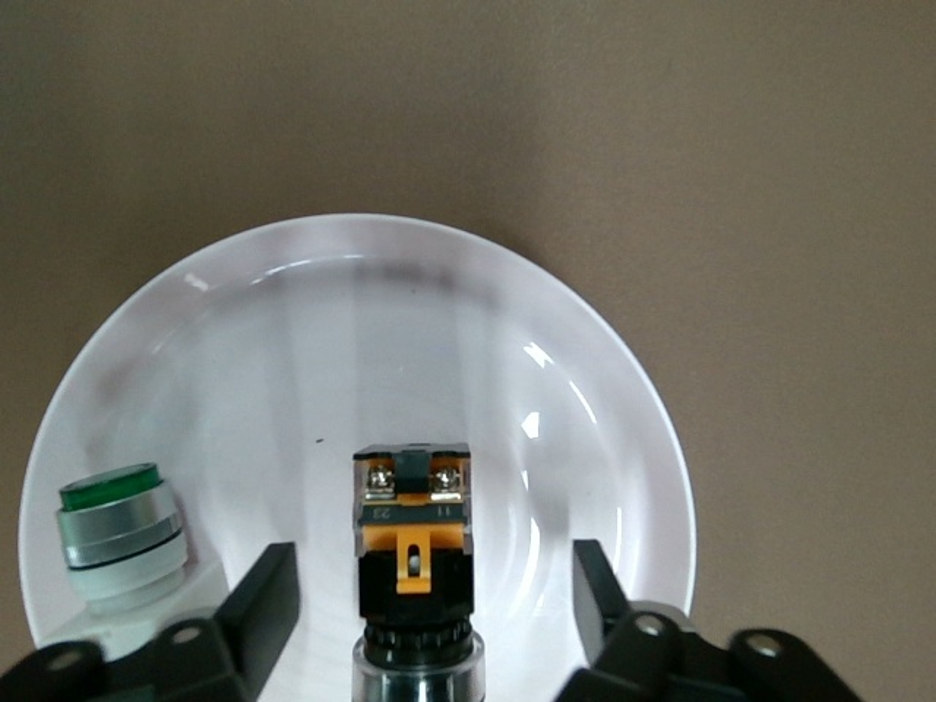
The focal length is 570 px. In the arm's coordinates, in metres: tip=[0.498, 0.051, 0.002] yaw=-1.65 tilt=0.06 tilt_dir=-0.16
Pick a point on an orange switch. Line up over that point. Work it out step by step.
Orange switch: at (414, 543)
Going straight down, the gripper lands at: (434, 559)
Gap right in the picture: about -0.003 m
Gap up in the picture: about 0.016 m
Picture right, in the arm's axes = (cos(yaw), sin(yaw)) = (cos(-1.65), sin(-1.65)) = (-0.079, -0.997)
Picture up, in the arm's axes = (-sin(yaw), cos(yaw)) = (0.997, -0.079)
Move = gap right * picture right + gap up * picture up = -0.003 * (-0.079, -0.997) + 0.016 * (0.997, -0.079) = (0.016, 0.002) m
New position = tip + move = (0.498, 0.051) + (0.016, 0.002) = (0.514, 0.053) m
Length of the move = sqrt(0.016^2 + 0.002^2) = 0.016 m
Already lined up (within 0.02 m)? 0.016 < 0.02, so yes
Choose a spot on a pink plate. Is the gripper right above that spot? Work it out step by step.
Pink plate: at (584, 440)
Going straight down, the gripper lands at: (434, 559)
Gap right in the picture: about 0.043 m
Gap up in the picture: about 0.034 m
Picture right, in the arm's axes = (cos(yaw), sin(yaw)) = (cos(-1.65), sin(-1.65)) = (-0.079, -0.997)
Picture up, in the arm's axes = (-sin(yaw), cos(yaw)) = (0.997, -0.079)
Move = gap right * picture right + gap up * picture up = 0.043 * (-0.079, -0.997) + 0.034 * (0.997, -0.079) = (0.031, -0.046) m
New position = tip + move = (0.498, 0.051) + (0.031, -0.046) = (0.529, 0.005) m
Length of the move = sqrt(0.031^2 + (-0.046)^2) = 0.055 m
Lined up (within 0.02 m)? 0.055 >= 0.02, so no
